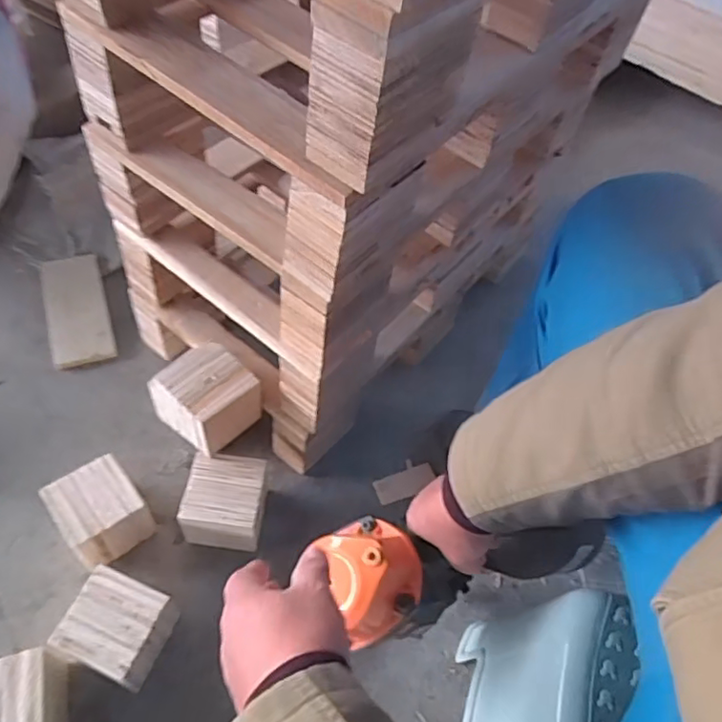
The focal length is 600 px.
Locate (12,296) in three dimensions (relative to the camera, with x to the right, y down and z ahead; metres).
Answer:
(-0.575, -0.106, 0.993)

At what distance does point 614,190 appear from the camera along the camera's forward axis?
51.1cm

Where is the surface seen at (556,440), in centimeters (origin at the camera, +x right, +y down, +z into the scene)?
(13.9, 5.7, 42.9)

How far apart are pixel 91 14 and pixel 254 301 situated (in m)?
0.324

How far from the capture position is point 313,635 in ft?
1.155

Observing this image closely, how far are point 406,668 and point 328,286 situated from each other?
0.503m

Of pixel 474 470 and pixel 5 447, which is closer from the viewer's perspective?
pixel 474 470

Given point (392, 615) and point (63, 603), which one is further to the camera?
point (63, 603)

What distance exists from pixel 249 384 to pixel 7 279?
1.803ft

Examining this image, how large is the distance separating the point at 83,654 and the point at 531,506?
0.509m

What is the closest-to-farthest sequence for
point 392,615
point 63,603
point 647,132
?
point 392,615 → point 63,603 → point 647,132

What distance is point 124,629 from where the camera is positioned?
0.658 meters

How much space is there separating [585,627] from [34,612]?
641mm

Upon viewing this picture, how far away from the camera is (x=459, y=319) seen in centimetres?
108.7

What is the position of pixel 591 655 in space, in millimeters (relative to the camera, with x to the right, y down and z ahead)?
(188, 240, 489)

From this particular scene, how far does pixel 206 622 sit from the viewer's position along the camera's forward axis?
0.754 meters

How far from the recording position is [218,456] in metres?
0.787

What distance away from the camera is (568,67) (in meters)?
0.723

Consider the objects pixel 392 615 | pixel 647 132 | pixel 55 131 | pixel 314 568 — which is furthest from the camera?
pixel 647 132

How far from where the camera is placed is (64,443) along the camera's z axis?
87.1 centimetres

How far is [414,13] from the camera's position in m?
0.362

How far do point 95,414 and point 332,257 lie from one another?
0.549 metres

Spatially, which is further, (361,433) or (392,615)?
(361,433)
